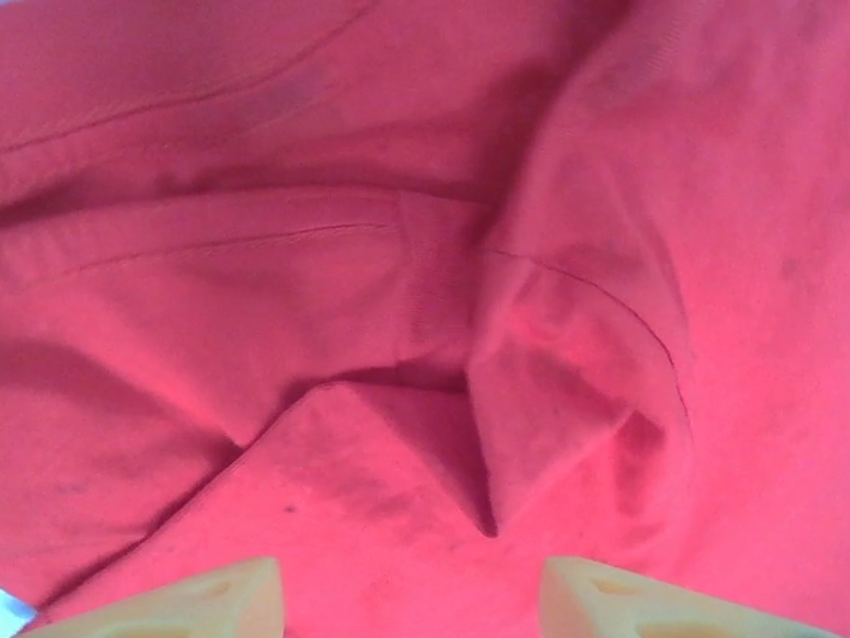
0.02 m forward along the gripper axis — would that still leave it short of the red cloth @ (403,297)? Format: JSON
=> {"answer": true}
